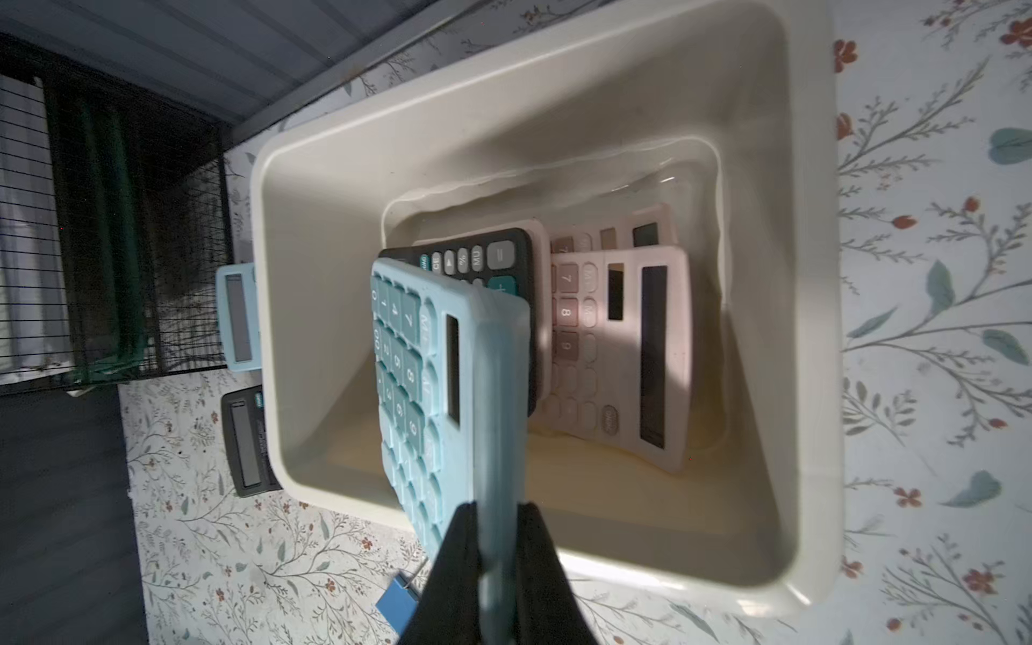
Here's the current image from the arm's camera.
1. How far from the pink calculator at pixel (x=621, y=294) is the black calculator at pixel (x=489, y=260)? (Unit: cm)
9 centimeters
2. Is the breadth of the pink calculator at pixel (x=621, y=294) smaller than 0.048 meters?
Nope
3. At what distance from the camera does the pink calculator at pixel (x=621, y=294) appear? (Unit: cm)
22 centimeters
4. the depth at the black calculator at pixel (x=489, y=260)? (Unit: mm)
247 millimeters
